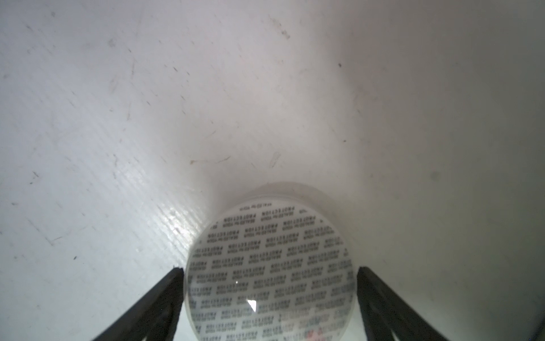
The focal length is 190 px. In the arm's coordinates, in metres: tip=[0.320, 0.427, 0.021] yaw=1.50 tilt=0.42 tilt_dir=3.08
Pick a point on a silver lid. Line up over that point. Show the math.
Silver lid: at (271, 251)
Where the gripper would land: (272, 277)
Gap right in the image ~ -0.001 m
Gap up in the image ~ 0.015 m
Image right, in the arm's axes = (cos(yaw), sin(yaw)) = (cos(1.50), sin(1.50)) = (0.071, 0.997)
Image up, in the arm's axes = (-sin(yaw), cos(yaw)) = (-0.997, 0.071)
Move = gap right * image right + gap up * image up = -0.001 * (0.071, 0.997) + 0.015 * (-0.997, 0.071) = (-0.015, 0.000) m
New position = tip + move = (0.320, 0.427) + (-0.015, 0.000) = (0.305, 0.427) m
Distance to move = sqrt((-0.015)**2 + 0.000**2) = 0.015 m
Lined up before moving (within 0.02 m)? 0.015 < 0.02, so yes
